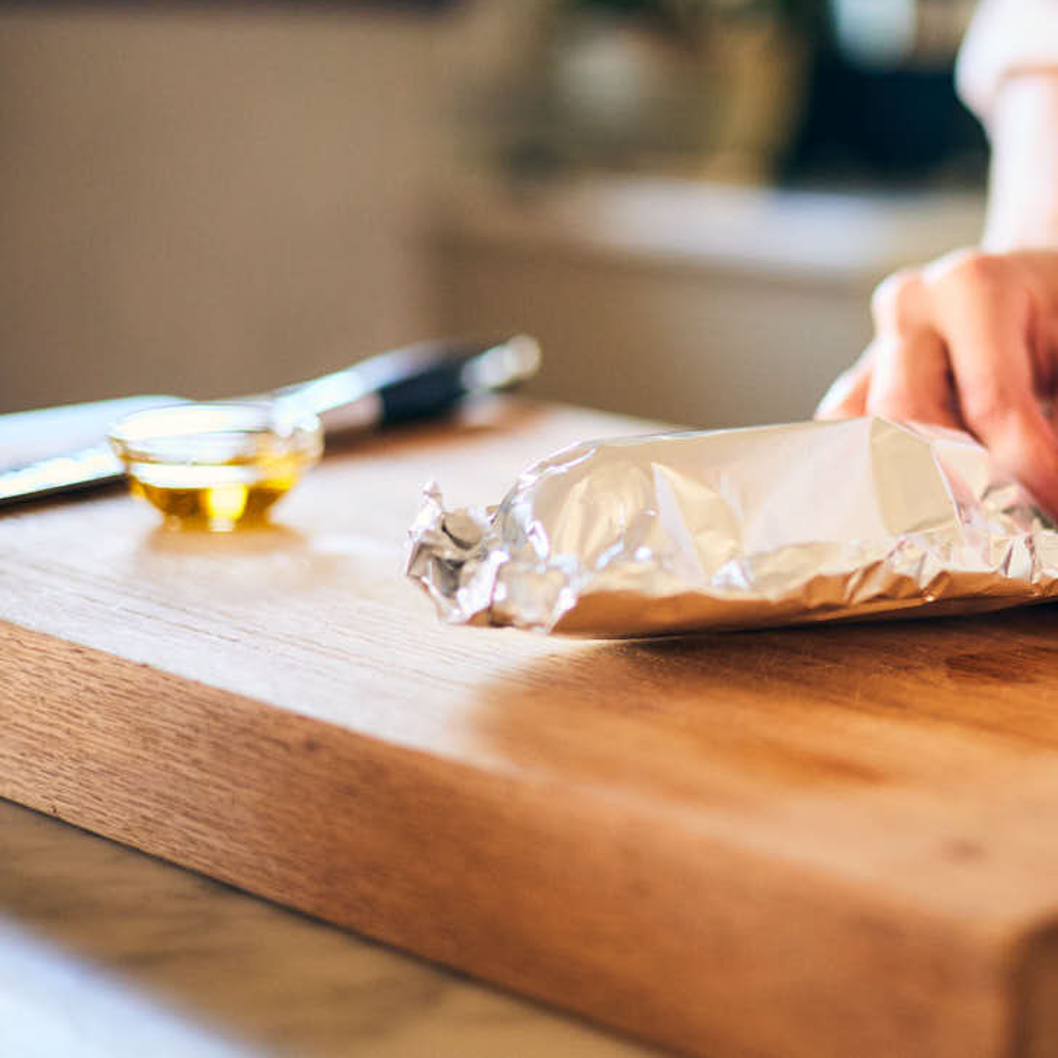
From the camera's viewpoint, is the small glass bowl closer in than the aluminum foil packet? Write 1 for yes and 0 for no.
Answer: 0
depth from camera for the spot at pixel 250,467
(in cm)
Answer: 96.0 centimeters.
Tell me the distance from the viewpoint to the spot at pixel 900,474. (in cm)
Answer: 83.6 centimeters.
